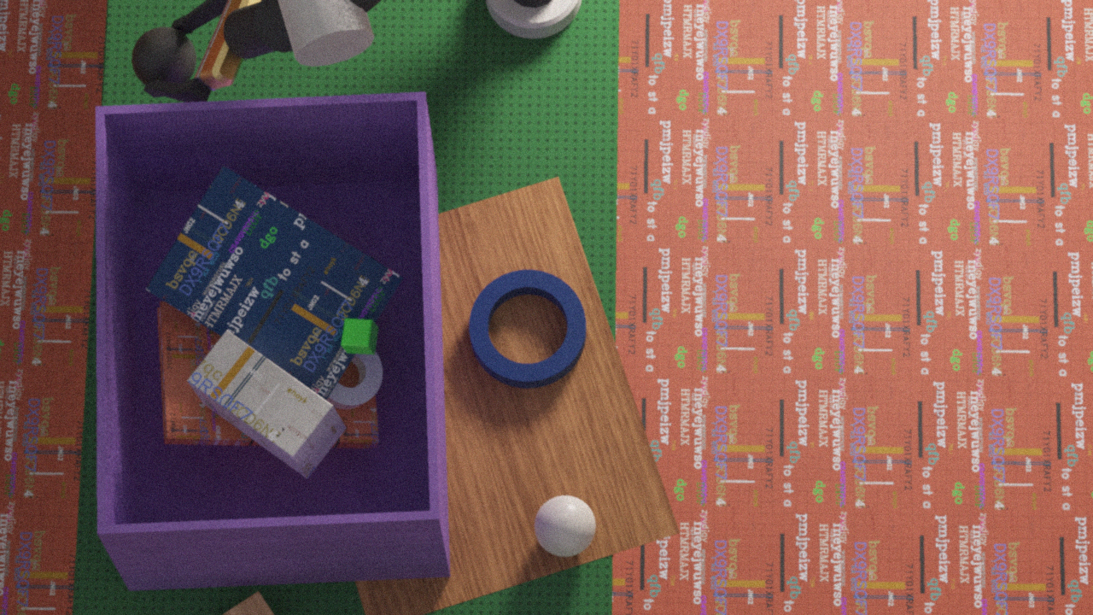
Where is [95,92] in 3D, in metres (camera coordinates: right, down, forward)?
(-0.529, -0.252, 4.326)

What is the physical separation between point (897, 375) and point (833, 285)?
0.422 ft

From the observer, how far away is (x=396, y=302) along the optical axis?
352.0 cm

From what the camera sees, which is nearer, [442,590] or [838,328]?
[442,590]

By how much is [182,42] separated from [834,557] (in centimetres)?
108.0

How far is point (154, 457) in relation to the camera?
3.479 meters

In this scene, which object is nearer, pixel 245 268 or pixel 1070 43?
pixel 245 268

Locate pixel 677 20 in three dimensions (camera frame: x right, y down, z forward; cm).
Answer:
(15.4, -33.8, 433.9)

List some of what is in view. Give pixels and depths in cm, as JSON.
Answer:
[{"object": "block", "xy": [359, 336], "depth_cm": 334.2}, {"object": "book", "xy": [271, 280], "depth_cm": 336.0}]

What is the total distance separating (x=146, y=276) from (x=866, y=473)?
1.003m

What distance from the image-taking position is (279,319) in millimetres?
3364

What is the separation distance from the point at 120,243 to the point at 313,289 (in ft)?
0.657

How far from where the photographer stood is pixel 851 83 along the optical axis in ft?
14.144

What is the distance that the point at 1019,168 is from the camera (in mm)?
4275

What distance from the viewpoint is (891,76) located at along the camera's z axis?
431.3cm

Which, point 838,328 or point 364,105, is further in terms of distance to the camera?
point 838,328

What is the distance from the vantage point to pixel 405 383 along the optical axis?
349.6 cm

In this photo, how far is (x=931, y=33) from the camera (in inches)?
170.38
